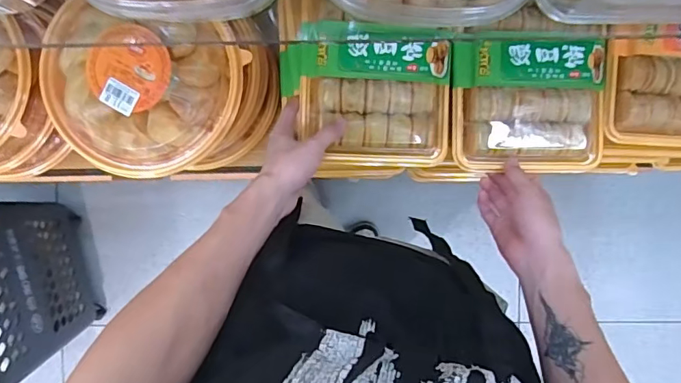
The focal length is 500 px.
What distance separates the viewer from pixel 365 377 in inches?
11.22

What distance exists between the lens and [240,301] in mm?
394

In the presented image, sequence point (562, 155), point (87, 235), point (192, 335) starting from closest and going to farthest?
point (192, 335)
point (562, 155)
point (87, 235)

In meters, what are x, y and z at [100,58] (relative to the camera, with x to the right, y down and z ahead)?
(-0.271, -0.150, 0.563)

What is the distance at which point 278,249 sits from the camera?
0.434 metres

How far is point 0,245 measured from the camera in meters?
0.911

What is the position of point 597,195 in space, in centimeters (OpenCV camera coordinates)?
(62.6, 1.1, 123.2)

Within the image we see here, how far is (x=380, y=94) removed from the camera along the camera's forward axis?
0.536m

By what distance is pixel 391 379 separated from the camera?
0.292 meters

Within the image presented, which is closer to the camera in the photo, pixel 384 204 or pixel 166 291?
pixel 166 291

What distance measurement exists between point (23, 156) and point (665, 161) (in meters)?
0.841

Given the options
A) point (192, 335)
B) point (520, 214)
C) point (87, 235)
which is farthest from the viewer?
point (87, 235)

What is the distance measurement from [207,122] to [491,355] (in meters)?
0.393

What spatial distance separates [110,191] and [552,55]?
111.9 centimetres

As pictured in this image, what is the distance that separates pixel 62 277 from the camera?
1.084 metres

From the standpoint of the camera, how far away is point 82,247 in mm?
1208

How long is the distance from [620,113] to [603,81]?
0.130 feet

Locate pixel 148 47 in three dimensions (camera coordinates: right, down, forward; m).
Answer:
(-0.216, -0.161, 0.558)

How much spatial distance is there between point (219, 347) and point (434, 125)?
323 mm

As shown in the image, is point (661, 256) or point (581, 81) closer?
point (581, 81)

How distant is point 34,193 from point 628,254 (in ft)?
4.800

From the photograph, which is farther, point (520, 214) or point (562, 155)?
point (562, 155)

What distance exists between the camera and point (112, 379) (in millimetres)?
295
